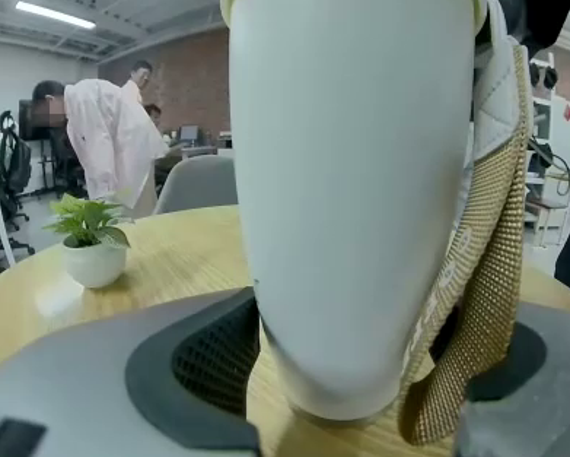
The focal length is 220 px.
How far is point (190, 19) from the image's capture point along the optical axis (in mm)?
2658

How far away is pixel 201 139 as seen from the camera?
10.389 feet

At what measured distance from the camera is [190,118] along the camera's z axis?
323.0 cm

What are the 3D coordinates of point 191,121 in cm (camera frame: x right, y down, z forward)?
(-154.6, -158.3, 323.4)

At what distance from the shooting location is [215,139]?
3.149m

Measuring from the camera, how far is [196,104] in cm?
311.5

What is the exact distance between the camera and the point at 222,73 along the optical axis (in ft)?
9.183

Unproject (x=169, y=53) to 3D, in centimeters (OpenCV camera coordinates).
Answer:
(-219.1, -279.4, 300.9)

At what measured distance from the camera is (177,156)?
9.068 ft

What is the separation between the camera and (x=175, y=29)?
282.6 cm

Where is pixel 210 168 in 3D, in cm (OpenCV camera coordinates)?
(-26.4, -19.8, 76.1)

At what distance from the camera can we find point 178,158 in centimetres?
276.5

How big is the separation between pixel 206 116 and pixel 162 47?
5.737 ft

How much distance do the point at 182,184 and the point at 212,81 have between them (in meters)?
3.062
